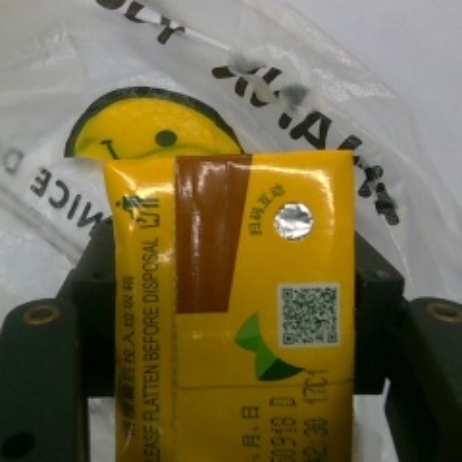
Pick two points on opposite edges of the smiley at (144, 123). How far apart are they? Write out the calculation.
Actual span ≈ 8.5 cm
Edges: (76, 123), (226, 123)
Span in pixels = 226 - 76 = 150 px
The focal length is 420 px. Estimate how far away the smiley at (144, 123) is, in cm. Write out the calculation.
Depth = focal length × actual span / span in pixels = 420 × 8.5 / 150 = 23.8 cm
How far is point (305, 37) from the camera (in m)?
0.18
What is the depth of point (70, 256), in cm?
22.3
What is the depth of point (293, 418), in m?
0.07
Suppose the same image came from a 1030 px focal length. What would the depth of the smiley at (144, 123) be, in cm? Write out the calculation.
Depth = focal length × actual span / span in pixels = 1030 × 8.5 / 150 = 58.4 cm
